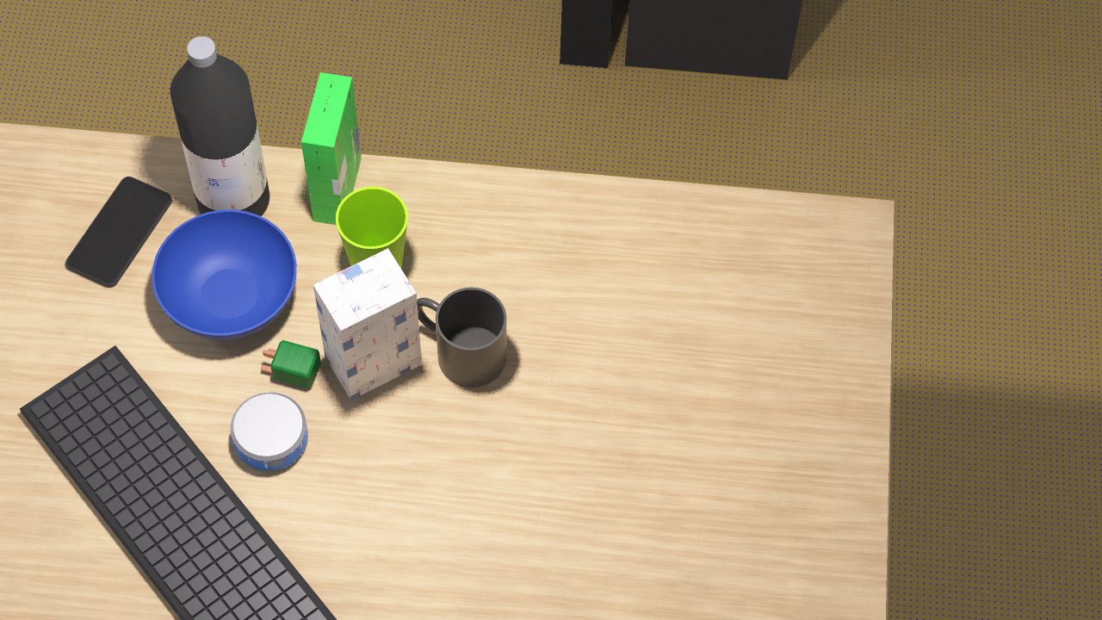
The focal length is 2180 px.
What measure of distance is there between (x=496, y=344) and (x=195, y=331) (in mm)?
345

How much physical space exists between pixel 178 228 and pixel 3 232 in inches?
8.91

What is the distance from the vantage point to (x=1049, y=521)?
133.69 inches

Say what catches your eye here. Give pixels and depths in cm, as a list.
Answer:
- phone [119, 232]: 259.3 cm
- keyboard [166, 499]: 242.4 cm

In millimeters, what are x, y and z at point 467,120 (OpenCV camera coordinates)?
(-142, -325, 3731)

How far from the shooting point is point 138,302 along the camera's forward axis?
2557 mm

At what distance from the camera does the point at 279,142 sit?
3.70m

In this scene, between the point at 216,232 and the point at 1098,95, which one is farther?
the point at 1098,95

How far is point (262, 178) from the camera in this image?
100.99 inches

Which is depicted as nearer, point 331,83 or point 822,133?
point 331,83

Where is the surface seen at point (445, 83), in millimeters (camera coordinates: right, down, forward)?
(-182, -392, 3767)

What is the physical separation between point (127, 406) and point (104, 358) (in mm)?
70

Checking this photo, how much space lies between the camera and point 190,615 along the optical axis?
2360 millimetres

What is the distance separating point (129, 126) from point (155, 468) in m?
1.39

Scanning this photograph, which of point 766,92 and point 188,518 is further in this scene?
point 766,92

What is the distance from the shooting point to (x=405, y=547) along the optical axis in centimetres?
241.7

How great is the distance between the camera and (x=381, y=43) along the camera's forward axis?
12.481 feet

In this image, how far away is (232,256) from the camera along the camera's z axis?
2.58 meters
